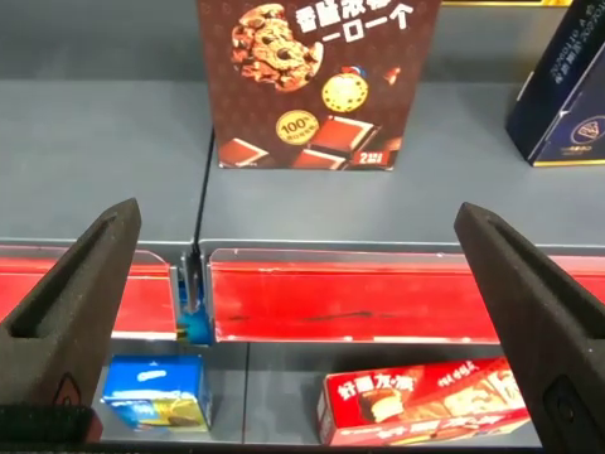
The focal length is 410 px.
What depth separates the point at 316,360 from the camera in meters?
0.42

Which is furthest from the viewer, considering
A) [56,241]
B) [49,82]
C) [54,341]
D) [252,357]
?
[252,357]

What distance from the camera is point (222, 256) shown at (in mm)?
173

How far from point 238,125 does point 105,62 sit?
0.14 meters

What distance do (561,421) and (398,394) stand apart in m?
0.30

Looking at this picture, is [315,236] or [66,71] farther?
[66,71]

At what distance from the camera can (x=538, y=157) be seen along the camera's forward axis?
21.2 cm

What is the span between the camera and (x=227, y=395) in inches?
15.75

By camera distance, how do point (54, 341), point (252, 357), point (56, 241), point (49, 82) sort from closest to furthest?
point (54, 341), point (56, 241), point (49, 82), point (252, 357)

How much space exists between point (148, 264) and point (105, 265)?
0.269 feet

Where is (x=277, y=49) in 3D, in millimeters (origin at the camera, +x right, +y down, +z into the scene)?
(-10, -72, 166)

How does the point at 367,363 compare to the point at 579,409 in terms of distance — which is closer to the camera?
the point at 579,409

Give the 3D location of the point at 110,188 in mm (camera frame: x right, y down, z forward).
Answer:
(-96, -19, 198)

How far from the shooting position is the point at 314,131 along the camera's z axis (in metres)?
0.19

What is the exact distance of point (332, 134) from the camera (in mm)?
193

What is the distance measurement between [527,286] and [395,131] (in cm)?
11.6

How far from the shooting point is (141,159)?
0.21m

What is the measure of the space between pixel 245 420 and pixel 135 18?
1.198ft

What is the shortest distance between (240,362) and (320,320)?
26.2cm

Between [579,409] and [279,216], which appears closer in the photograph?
[579,409]

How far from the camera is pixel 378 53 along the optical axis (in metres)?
0.17

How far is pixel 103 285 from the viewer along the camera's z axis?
0.09 meters

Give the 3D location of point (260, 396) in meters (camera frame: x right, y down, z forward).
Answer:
(-0.042, 0.167, 0.403)
